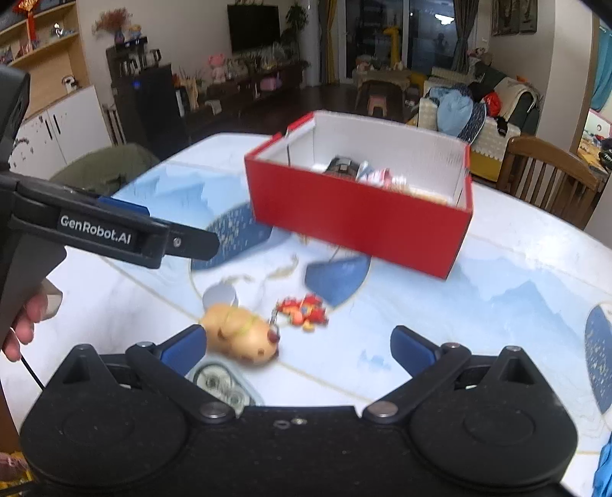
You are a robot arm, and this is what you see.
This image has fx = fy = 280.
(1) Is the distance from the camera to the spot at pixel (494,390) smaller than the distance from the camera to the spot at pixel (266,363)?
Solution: yes
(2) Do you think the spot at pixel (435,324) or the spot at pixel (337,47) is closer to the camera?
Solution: the spot at pixel (435,324)
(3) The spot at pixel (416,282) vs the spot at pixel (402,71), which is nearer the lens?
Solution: the spot at pixel (416,282)
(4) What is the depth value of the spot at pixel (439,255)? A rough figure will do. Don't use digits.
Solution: thirty centimetres
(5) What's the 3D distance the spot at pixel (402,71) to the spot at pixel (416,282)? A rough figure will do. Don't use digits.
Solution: four hundred eight centimetres
